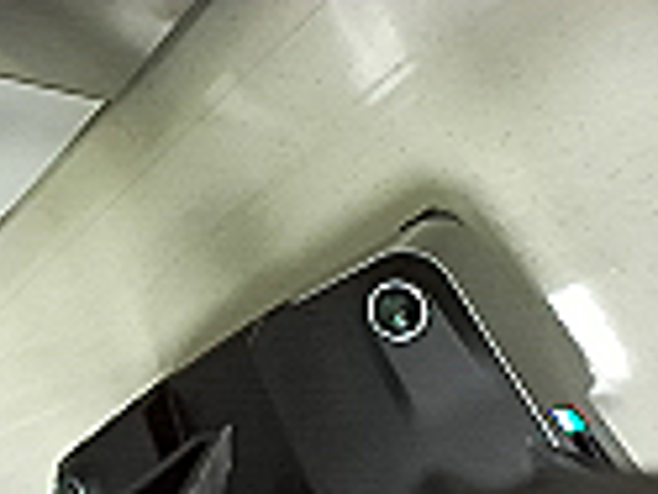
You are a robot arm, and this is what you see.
Depth of point 371,86 from the viewer in inches?

28.3 in, roughly.

Would you say point 123,438 or point 365,423 is farther from the camera?

It would be point 123,438.

Point 560,438 is it farther from camera than point 171,233?

no

Length of the straight line joining point 371,86 and point 171,233 in inches?

It's about 17.9 in.

how far apart point 123,438 and point 560,438
(Unit: inches)

I get 19.9 in.

